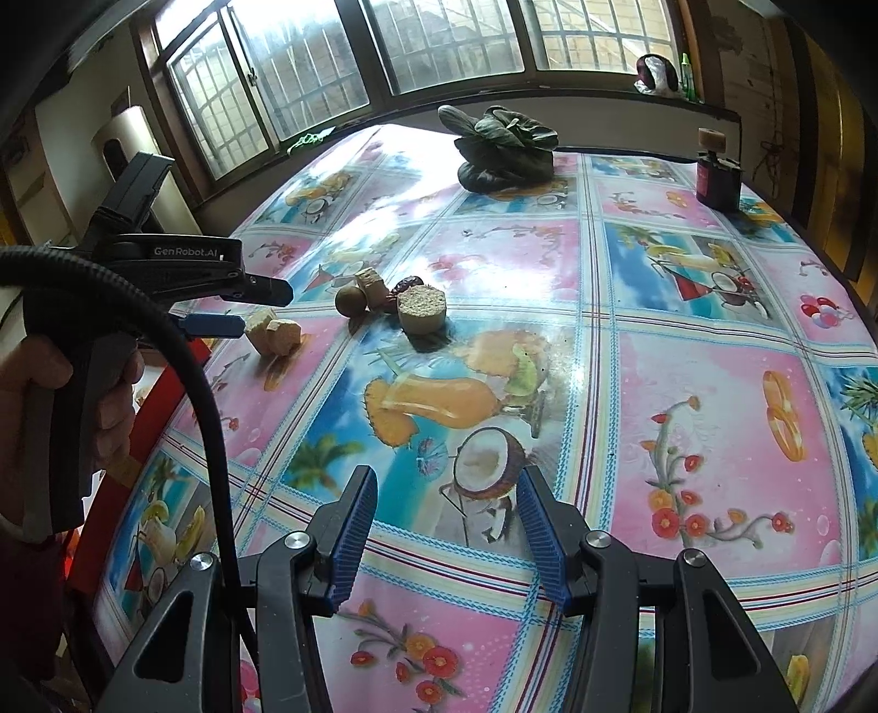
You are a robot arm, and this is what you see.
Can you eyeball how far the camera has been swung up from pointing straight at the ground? 47°
